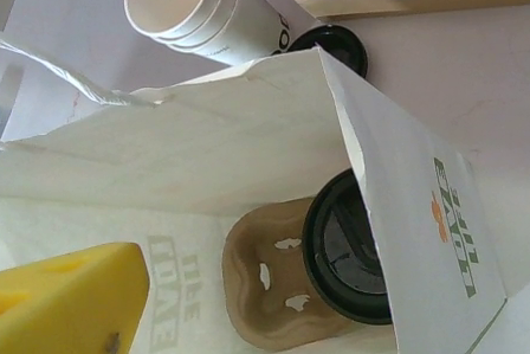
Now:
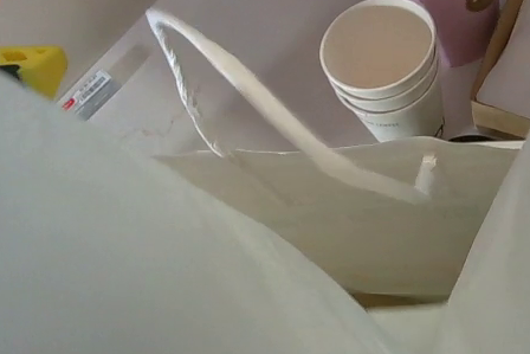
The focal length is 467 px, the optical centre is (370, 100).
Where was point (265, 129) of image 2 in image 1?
hidden
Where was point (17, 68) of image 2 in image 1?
out of view
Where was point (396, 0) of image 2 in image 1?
out of view
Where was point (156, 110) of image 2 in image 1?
[51, 117]
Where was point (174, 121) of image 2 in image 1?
[70, 120]
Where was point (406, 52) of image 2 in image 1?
out of view
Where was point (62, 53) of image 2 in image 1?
out of view
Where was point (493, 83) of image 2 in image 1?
out of view
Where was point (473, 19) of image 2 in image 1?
out of view
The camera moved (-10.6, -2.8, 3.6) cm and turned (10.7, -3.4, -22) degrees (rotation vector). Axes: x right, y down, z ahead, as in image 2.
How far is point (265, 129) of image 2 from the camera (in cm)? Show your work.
Same point in image 1: hidden, so can't triangulate
Estimated depth ≈ 51.0 cm
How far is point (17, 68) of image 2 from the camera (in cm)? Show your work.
Same point in image 1: out of view, so can't triangulate
Estimated depth ≈ 23.7 cm
